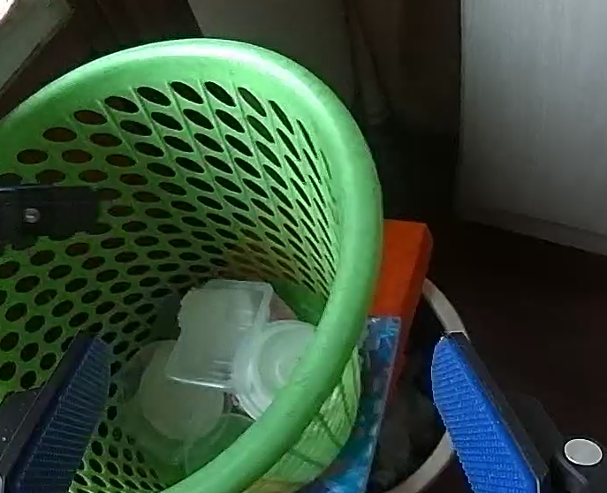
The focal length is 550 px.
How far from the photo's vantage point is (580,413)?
61.2 cm

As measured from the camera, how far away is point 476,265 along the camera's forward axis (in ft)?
2.441

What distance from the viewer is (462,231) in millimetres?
774

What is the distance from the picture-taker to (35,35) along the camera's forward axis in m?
0.306

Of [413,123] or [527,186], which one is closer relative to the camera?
[527,186]

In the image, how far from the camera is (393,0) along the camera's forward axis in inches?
23.71

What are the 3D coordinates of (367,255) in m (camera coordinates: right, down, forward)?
(0.022, 0.003, 0.189)

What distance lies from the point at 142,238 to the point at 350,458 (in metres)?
0.226

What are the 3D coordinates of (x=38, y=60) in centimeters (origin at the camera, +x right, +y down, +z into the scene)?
(-17.6, -12.2, 31.6)

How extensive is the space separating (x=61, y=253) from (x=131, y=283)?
2.82 inches

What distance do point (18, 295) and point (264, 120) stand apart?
0.202m

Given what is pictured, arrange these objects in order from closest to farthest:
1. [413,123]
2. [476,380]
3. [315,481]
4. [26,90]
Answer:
[476,380]
[26,90]
[315,481]
[413,123]

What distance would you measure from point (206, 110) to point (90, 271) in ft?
0.521

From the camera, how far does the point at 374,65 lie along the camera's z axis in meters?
0.731

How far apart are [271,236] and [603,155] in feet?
1.273

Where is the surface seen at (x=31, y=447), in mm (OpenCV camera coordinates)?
(-43, 33, 75)

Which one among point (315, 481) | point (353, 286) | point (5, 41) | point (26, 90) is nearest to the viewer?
point (353, 286)

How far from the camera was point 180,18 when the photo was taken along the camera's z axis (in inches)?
15.91

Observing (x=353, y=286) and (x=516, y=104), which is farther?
(x=516, y=104)

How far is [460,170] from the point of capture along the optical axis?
0.680 meters

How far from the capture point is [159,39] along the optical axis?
1.287 feet

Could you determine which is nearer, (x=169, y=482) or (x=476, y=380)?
(x=476, y=380)

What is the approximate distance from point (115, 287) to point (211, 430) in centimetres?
13.4
